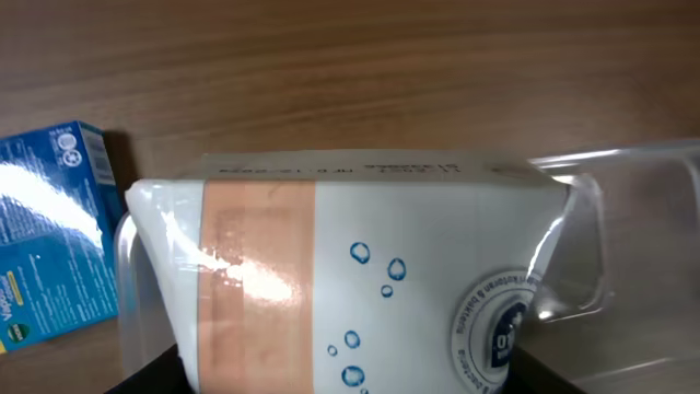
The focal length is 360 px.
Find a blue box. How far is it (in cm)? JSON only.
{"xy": [59, 197], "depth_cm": 19.2}
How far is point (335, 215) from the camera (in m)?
0.061
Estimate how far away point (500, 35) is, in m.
0.270
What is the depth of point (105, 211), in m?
0.196
